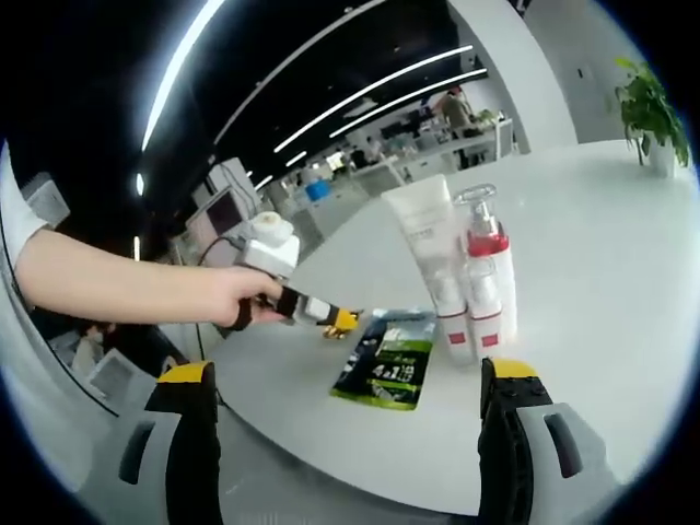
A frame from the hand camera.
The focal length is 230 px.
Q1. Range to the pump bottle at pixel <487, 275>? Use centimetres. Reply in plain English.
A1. The distance from the camera to the pump bottle at pixel <487, 275> is 14.6 cm.

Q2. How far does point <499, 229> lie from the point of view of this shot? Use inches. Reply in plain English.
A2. Looking through the camera, point <499, 229> is about 6.3 in away.

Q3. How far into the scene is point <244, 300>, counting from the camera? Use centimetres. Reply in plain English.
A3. In camera coordinates, point <244, 300> has a depth of 24.9 cm.

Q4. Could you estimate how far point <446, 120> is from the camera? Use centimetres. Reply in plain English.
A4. From where the picture was taken, point <446, 120> is about 331.8 cm away.

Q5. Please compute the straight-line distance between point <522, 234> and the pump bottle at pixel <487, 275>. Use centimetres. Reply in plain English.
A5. The actual distance between point <522, 234> and the pump bottle at pixel <487, 275> is close to 29.9 cm.

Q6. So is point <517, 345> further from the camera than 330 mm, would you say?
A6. No

